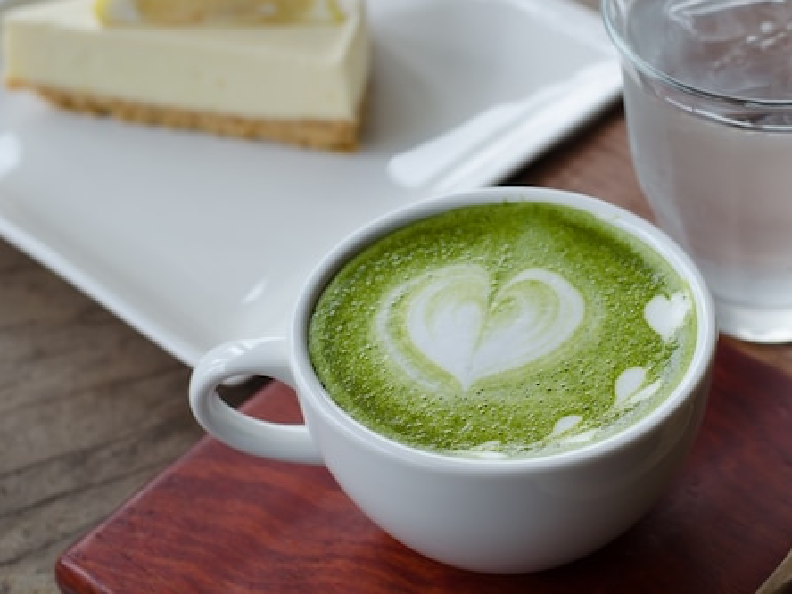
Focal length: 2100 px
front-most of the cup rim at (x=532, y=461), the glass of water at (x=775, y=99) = The cup rim
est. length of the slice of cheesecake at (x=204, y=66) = 11.5 cm
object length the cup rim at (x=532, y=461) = 9.1 cm
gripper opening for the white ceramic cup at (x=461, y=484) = 10.3 cm
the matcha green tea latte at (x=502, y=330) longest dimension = 8.4 cm
